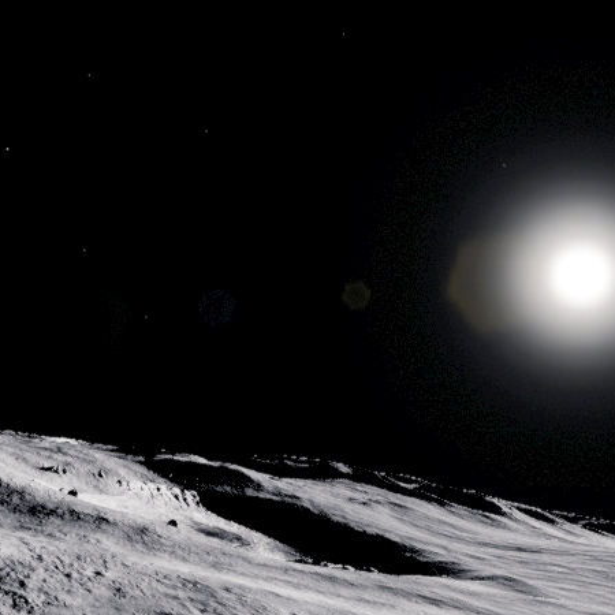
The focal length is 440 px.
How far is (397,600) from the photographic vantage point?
221ft

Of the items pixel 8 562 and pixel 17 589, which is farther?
pixel 8 562

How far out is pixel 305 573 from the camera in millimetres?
77678

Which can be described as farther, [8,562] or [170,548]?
[170,548]

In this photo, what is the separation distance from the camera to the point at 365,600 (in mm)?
62534

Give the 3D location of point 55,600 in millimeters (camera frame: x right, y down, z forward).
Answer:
(-18675, 21758, 31995)

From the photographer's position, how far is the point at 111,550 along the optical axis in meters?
67.1

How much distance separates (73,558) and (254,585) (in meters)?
21.2

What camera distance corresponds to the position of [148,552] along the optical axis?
71577mm

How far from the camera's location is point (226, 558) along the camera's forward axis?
257 feet

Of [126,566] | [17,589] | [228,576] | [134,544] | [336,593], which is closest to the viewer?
[17,589]

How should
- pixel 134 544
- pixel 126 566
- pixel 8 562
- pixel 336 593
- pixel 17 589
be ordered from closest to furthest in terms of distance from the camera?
pixel 17 589 < pixel 8 562 < pixel 126 566 < pixel 336 593 < pixel 134 544

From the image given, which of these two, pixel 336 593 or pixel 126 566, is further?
pixel 336 593

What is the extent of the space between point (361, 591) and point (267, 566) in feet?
56.6

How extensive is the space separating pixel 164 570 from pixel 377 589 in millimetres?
42336

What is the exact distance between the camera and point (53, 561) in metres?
40.8

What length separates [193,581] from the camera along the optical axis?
44514mm

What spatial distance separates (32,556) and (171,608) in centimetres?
1589

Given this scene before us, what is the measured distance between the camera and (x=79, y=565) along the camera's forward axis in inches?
1629

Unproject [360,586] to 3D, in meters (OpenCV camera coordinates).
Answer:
(8.60, 47.04, 73.93)

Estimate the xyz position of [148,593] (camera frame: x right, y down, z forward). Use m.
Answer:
(-13.71, 24.65, 37.32)

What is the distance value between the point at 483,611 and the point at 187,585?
5196 cm

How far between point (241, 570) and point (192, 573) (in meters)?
21.3
